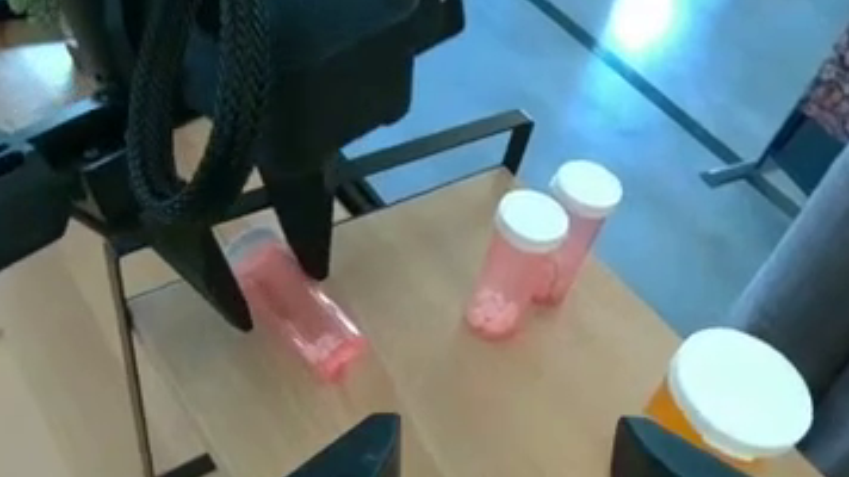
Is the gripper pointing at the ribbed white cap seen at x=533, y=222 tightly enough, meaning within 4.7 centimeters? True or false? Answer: True.
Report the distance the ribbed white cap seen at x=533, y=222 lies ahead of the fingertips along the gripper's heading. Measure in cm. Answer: Approx. 19.2 centimeters.
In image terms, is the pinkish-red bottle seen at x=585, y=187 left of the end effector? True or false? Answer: False.
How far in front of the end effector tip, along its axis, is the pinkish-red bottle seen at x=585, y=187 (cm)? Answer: Approx. 21.0 centimeters.
